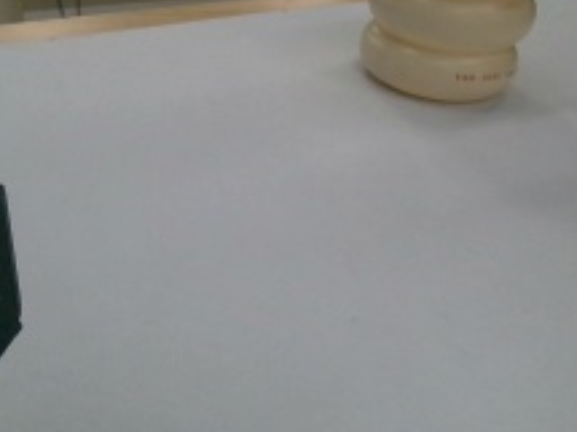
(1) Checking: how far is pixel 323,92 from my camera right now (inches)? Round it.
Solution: 15
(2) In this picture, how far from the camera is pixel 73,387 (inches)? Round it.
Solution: 7
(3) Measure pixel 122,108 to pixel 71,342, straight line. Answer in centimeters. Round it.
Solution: 17
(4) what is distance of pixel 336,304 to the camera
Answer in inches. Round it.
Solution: 9
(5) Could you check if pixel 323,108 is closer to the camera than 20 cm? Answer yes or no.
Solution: No.
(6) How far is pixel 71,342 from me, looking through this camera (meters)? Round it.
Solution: 0.19
